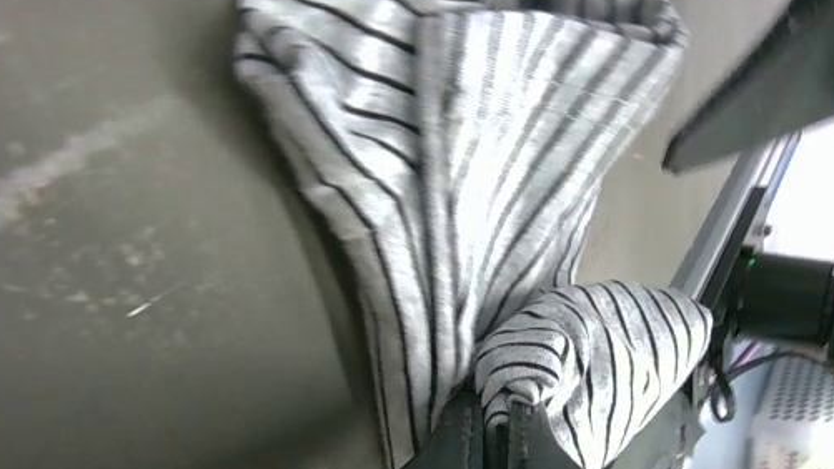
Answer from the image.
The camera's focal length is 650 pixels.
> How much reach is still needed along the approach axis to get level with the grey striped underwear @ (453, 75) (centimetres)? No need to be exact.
About 1 cm
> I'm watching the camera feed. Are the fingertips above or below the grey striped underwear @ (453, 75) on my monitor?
Below
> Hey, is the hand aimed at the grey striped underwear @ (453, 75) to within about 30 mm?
No
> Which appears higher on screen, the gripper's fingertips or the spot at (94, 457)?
The gripper's fingertips
